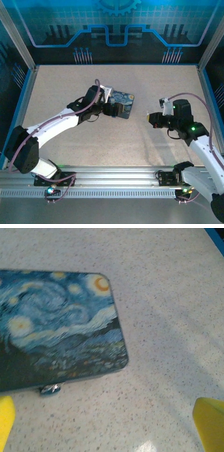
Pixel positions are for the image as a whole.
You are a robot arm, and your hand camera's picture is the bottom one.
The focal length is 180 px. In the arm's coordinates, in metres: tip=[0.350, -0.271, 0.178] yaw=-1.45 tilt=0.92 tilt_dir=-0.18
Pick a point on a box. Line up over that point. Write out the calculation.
Box: at (35, 321)
Where the gripper would land: (58, 410)
Gap right in the image ≈ -0.042 m
Gap up in the image ≈ 0.085 m
Image right, in the arm's axes = (cos(yaw), sin(yaw)) = (cos(-1.45), sin(-1.45)) = (0.121, -0.993)
Image up, in the arm's axes = (-sin(yaw), cos(yaw)) = (0.993, 0.121)
Move = gap right × image right + gap up × image up = -0.042 × (0.121, -0.993) + 0.085 × (0.993, 0.121) = (0.079, 0.052) m
Goal = tip + move = (0.350, -0.271) + (0.079, 0.052) = (0.429, -0.219) m
Distance to move = √(0.079² + 0.052²) = 0.095 m
Lined up already (within 0.02 m)? 0.095 ≥ 0.02, so no
